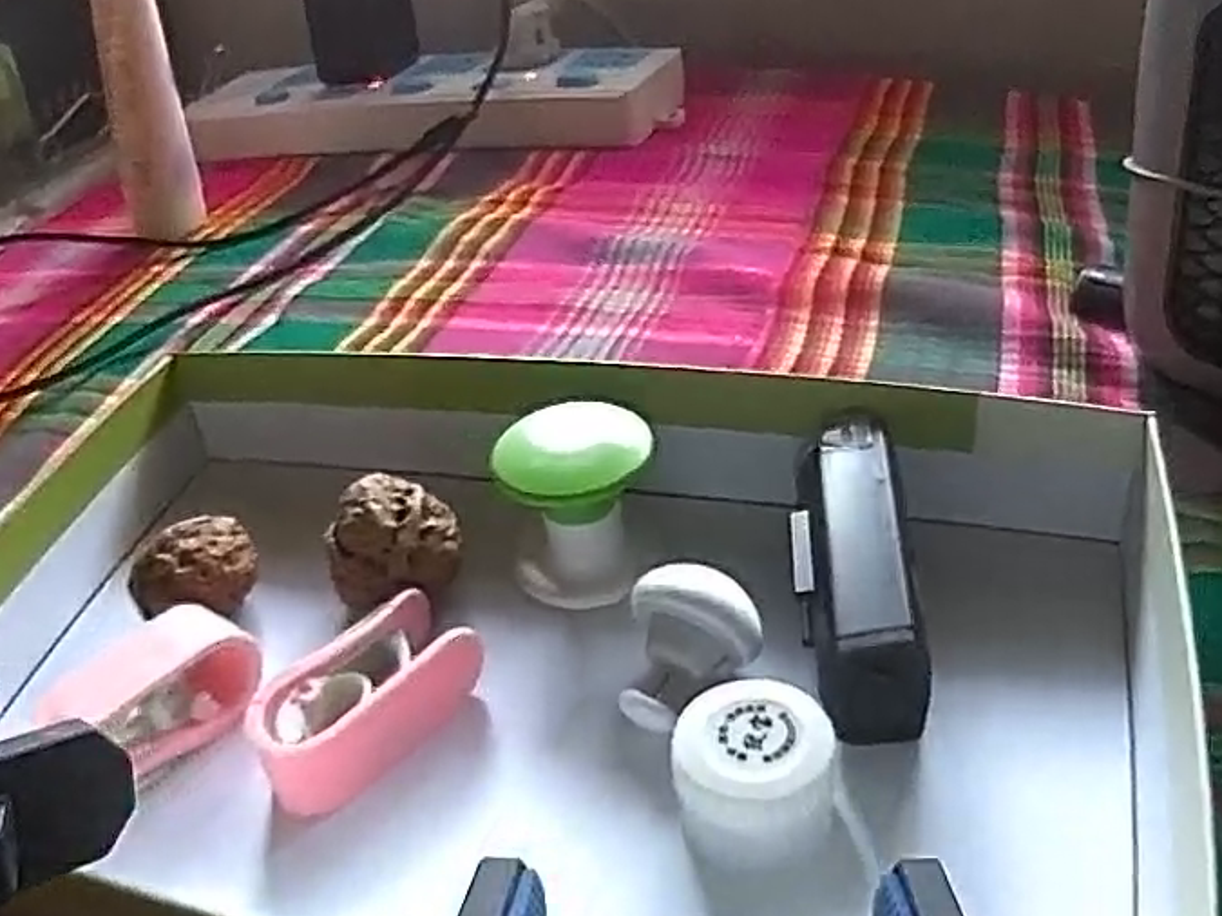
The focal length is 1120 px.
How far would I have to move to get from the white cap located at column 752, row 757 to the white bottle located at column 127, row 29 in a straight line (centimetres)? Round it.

38 cm

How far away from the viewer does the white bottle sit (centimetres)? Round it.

35 cm

